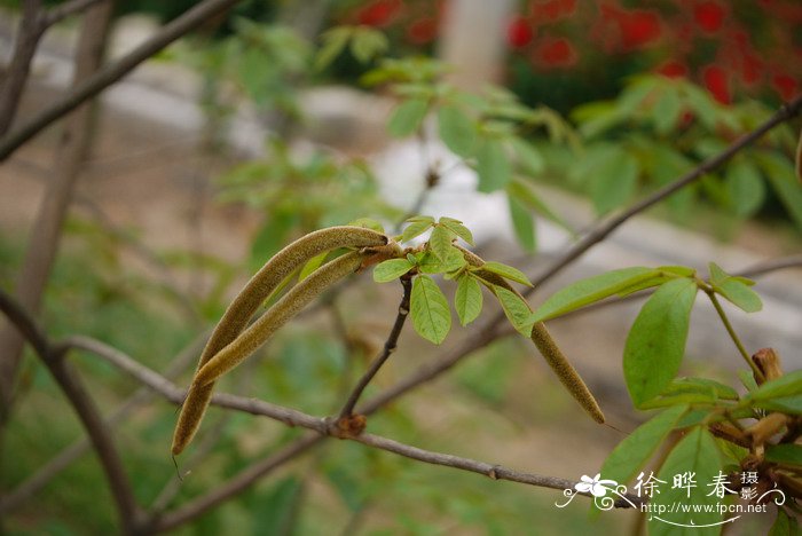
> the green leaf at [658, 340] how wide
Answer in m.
0.026 meters.
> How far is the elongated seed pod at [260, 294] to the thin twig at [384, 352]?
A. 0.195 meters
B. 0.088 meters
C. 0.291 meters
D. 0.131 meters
B
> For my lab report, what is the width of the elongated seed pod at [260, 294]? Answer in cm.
1.0 centimeters.
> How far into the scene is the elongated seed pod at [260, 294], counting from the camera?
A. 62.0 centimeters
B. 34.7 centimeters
A
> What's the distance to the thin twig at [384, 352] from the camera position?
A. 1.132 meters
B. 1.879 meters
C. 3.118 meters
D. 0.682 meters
D
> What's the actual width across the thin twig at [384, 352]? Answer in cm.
0.5 centimeters.
